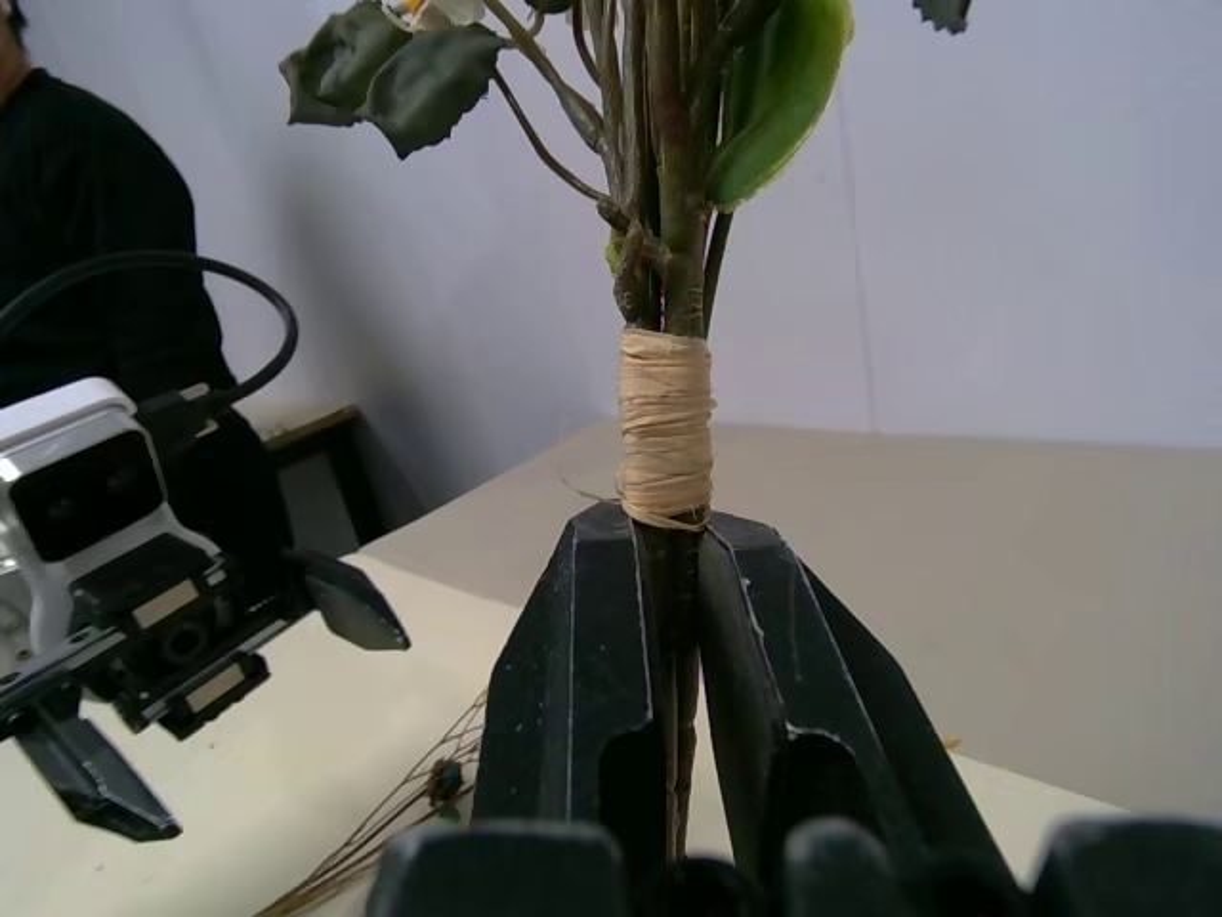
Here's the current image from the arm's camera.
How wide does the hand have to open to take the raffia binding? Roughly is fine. around 1 cm
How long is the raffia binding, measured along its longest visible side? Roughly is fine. around 2 cm
